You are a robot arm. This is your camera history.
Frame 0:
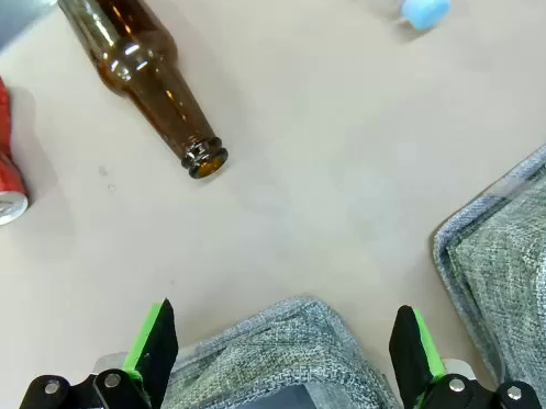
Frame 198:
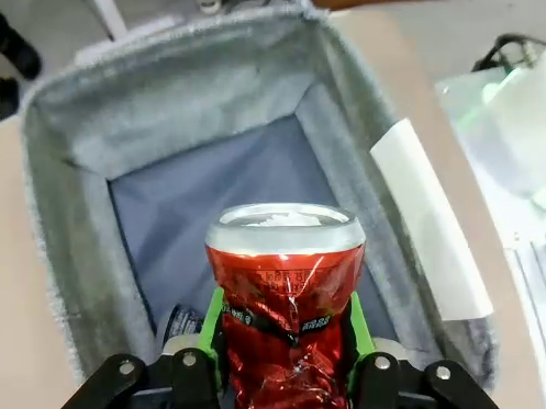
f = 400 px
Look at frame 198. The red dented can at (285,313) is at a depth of 11.2 cm.
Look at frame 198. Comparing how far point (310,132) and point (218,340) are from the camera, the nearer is point (218,340).
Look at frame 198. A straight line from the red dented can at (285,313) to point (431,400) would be 4.8 cm long.
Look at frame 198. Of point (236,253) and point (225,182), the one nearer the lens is point (236,253).
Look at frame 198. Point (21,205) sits 29.5 cm from the camera.
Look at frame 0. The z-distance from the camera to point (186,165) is 20.9 cm.
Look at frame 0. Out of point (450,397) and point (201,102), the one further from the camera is point (201,102).
